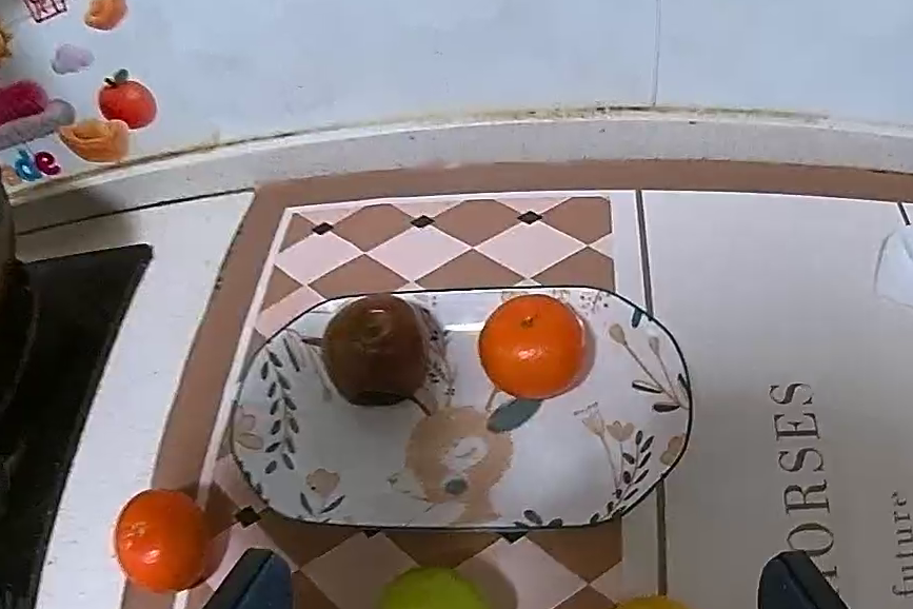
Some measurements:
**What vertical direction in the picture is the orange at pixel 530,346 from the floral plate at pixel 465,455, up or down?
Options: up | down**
up

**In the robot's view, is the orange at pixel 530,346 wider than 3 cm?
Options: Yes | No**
Yes

